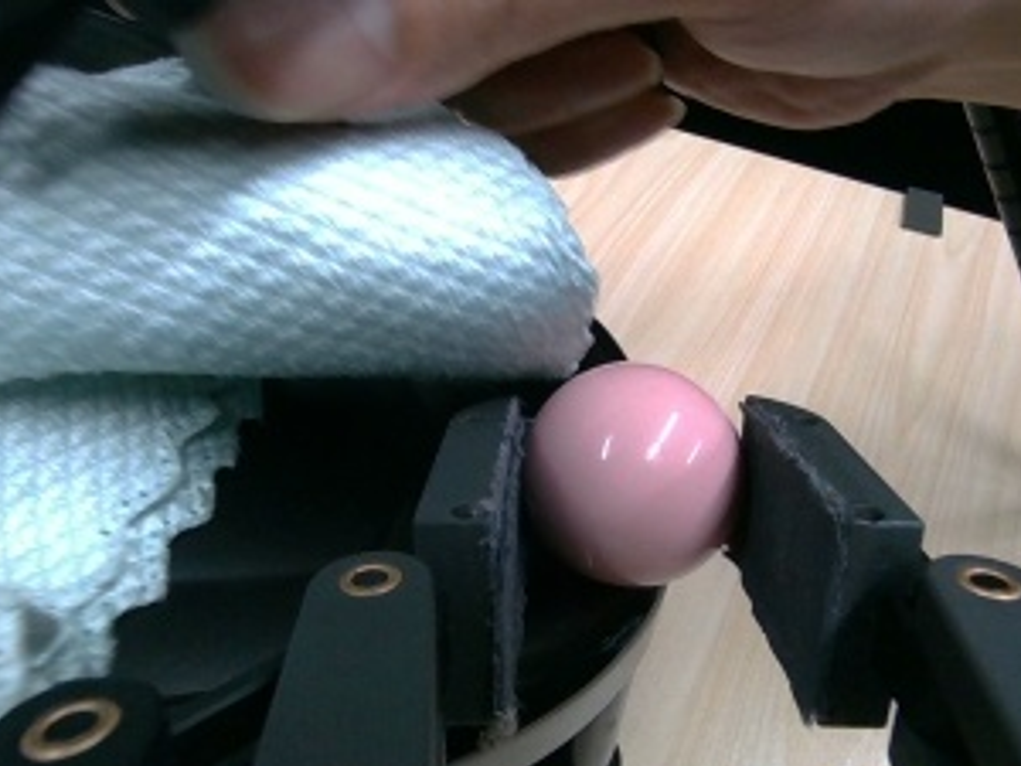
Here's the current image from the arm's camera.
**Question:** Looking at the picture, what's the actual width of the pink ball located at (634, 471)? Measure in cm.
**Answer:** It's about 3.2 cm across.

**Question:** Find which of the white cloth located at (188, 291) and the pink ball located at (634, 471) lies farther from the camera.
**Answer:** My answer is the pink ball.

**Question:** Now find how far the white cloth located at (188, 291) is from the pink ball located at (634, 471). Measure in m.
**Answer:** Best guess: 0.062 m.

